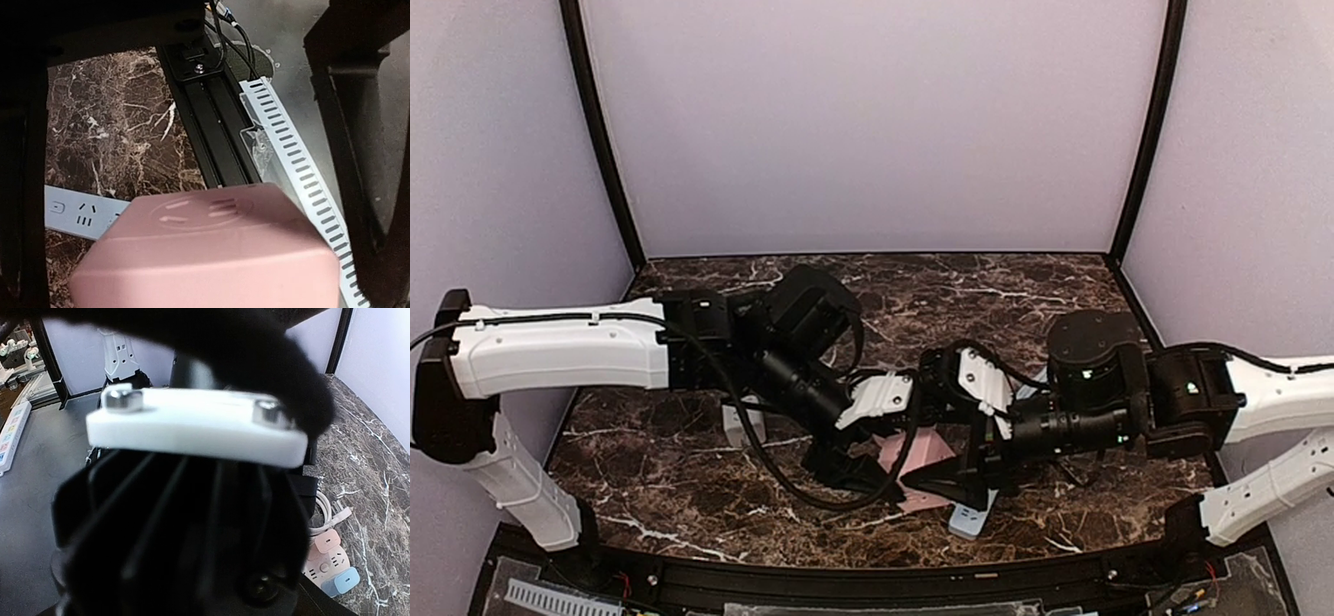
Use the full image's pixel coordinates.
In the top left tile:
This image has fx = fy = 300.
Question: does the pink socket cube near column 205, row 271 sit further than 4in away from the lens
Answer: No

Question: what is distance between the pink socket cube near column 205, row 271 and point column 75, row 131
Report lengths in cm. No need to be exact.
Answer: ~35cm

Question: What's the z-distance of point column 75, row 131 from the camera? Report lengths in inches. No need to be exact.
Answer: Approximately 14in.

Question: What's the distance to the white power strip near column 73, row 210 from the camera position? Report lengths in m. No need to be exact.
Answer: Estimated at 0.28m.

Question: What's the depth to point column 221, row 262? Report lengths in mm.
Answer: About 55mm.

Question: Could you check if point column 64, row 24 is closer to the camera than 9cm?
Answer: Yes

